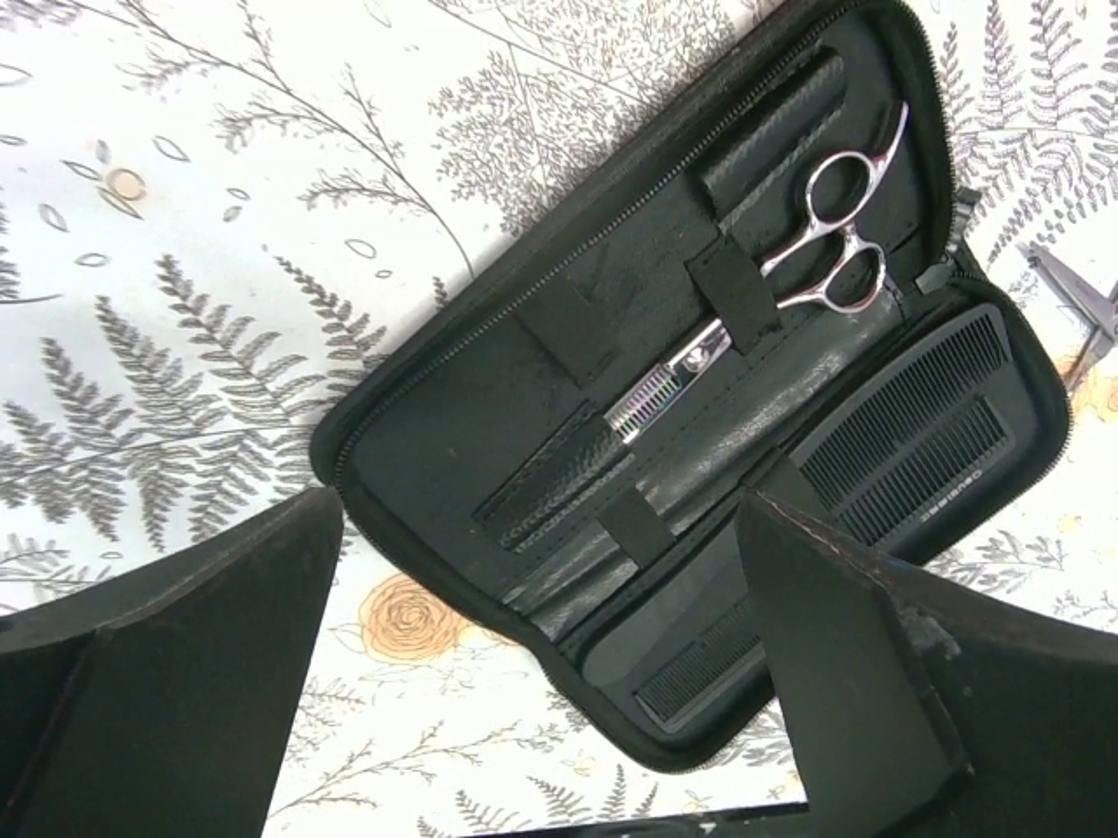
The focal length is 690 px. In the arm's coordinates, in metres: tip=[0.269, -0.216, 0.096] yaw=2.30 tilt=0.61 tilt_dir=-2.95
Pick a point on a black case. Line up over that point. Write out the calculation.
Black case: pixel (476, 461)
Where the gripper would land: (469, 414)
Offset right in the picture ≈ 0.002 m
Offset up in the picture ≈ -0.017 m
Picture right, in the arm's axes = (cos(yaw), sin(yaw)) = (cos(2.30), sin(2.30)) = (-0.666, 0.746)
Picture up, in the arm's axes = (-sin(yaw), cos(yaw)) = (-0.746, -0.666)
Move = offset right × picture right + offset up × picture up = 0.002 × (-0.666, 0.746) + (-0.017) × (-0.746, -0.666) = (0.011, 0.013) m
New position = tip + move = (0.269, -0.216) + (0.011, 0.013) = (0.280, -0.203) m
Length of the move = √(0.011² + 0.013²) = 0.017 m
Lined up to begin with (within 0.02 m)? 0.017 < 0.02, so yes
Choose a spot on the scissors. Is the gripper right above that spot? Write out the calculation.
Scissors: pixel (816, 227)
Where the gripper would land: (469, 414)
Offset right in the picture ≈ 0.110 m
Offset up in the picture ≈ 0.053 m
Picture right, in the arm's axes = (cos(yaw), sin(yaw)) = (cos(2.30), sin(2.30)) = (-0.666, 0.746)
Picture up, in the arm's axes = (-sin(yaw), cos(yaw)) = (-0.746, -0.666)
Move = offset right × picture right + offset up × picture up = 0.110 × (-0.666, 0.746) + 0.053 × (-0.746, -0.666) = (-0.113, 0.047) m
New position = tip + move = (0.269, -0.216) + (-0.113, 0.047) = (0.156, -0.169) m
Length of the move = √((-0.113)² + 0.047²) = 0.122 m
Lined up (within 0.02 m)? 0.122 ≥ 0.02, so no
